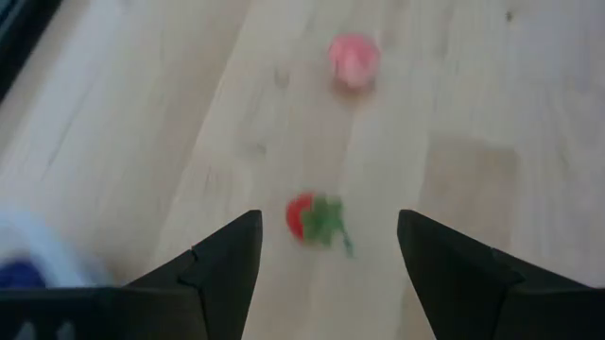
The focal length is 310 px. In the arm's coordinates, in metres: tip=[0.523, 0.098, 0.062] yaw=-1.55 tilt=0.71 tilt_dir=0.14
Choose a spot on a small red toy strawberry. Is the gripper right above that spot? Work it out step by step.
Small red toy strawberry: at (314, 211)
Going straight down, the gripper lands at: (335, 246)
Offset right in the picture ≈ -0.011 m
Offset up in the picture ≈ 0.017 m
Picture right, in the arm's axes = (cos(yaw), sin(yaw)) = (cos(-1.55), sin(-1.55)) = (0.021, -1.000)
Picture up, in the arm's axes = (-sin(yaw), cos(yaw)) = (1.000, 0.021)
Move = offset right * picture right + offset up * picture up = -0.011 * (0.021, -1.000) + 0.017 * (1.000, 0.021) = (0.017, 0.011) m
New position = tip + move = (0.523, 0.098) + (0.017, 0.011) = (0.540, 0.109) m
Distance to move = sqrt(0.017^2 + 0.011^2) = 0.02025 m
Lined up (within 0.02 m)? 0.02025 >= 0.02, so no
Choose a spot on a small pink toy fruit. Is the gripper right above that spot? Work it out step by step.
Small pink toy fruit: at (354, 53)
Going straight down, the gripper lands at: (335, 246)
Offset right in the picture ≈ 0.015 m
Offset up in the picture ≈ 0.107 m
Picture right, in the arm's axes = (cos(yaw), sin(yaw)) = (cos(-1.55), sin(-1.55)) = (0.021, -1.000)
Picture up, in the arm's axes = (-sin(yaw), cos(yaw)) = (1.000, 0.021)
Move = offset right * picture right + offset up * picture up = 0.015 * (0.021, -1.000) + 0.107 * (1.000, 0.021) = (0.107, -0.013) m
New position = tip + move = (0.523, 0.098) + (0.107, -0.013) = (0.630, 0.085) m
Distance to move = sqrt(0.107^2 + (-0.013)^2) = 0.108 m
Lined up (within 0.02 m)? 0.108 >= 0.02, so no
